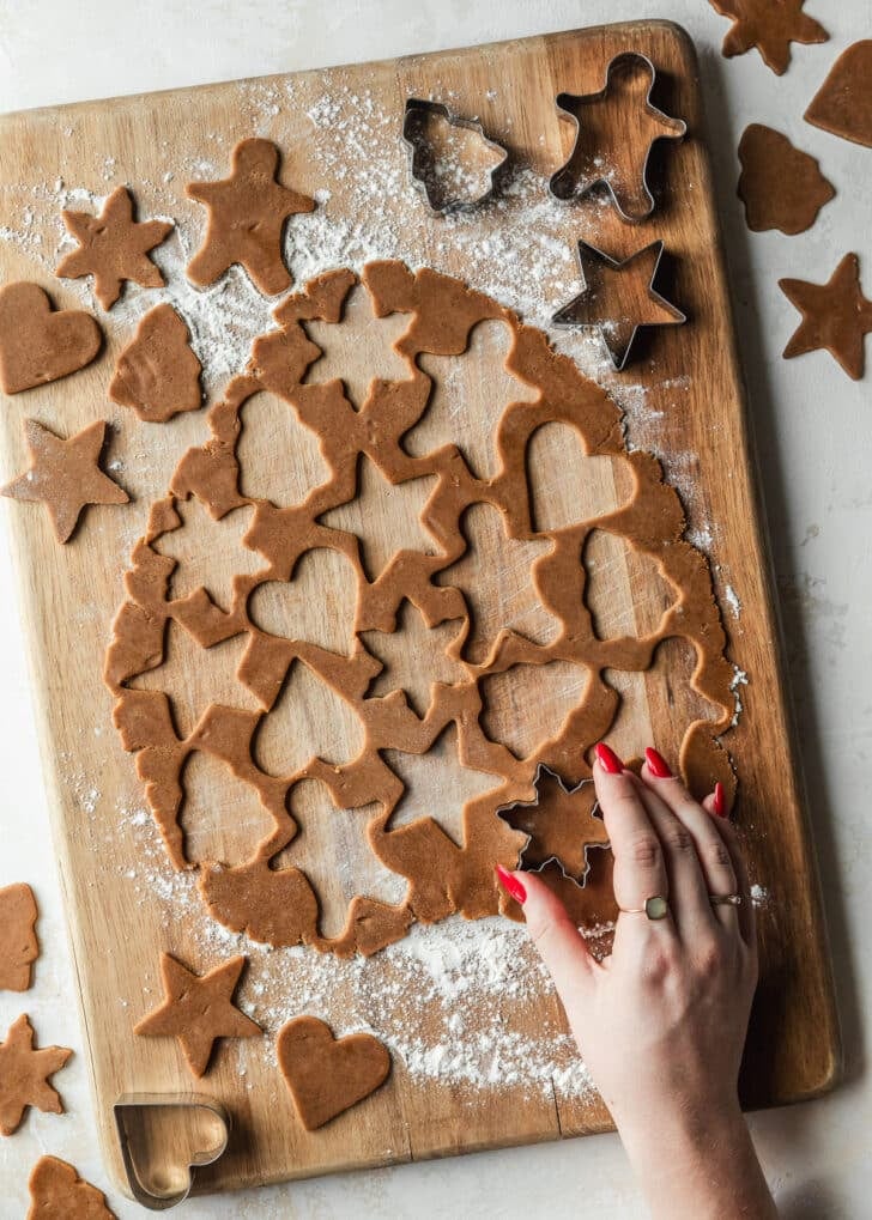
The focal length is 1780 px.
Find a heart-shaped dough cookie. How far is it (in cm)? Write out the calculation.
Pixel: (328, 1069)
Edge pixels: (278, 1055), (383, 1082)
Span in pixels = √((383 - 278)² + (1082 - 1055)²) = 108 px
Actual span ≈ 5.1 cm
Distance = focal length × actual span / span in pixels = 1780 × 5.1 / 108 = 84.1 cm
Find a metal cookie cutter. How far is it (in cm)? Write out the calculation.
Pixel: (594, 159)
Edge pixels: (580, 196), (639, 53)
Span in pixels = √((639 - 580)² + (196 - 53)²) = 155 px
Actual span ≈ 7.2 cm
Distance = focal length × actual span / span in pixels = 1780 × 7.2 / 155 = 82.7 cm
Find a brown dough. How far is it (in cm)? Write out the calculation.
Pixel: (379, 607)
Edge pixels: (282, 940), (506, 310)
Span in pixels = √((506 - 282)² + (940 - 310)²) = 669 px
Actual span ≈ 31.2 cm
Distance = focal length × actual span / span in pixels = 1780 × 31.2 / 669 = 83.0 cm
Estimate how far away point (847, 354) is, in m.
0.849
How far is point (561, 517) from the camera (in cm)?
83.5
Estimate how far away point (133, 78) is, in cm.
85.1
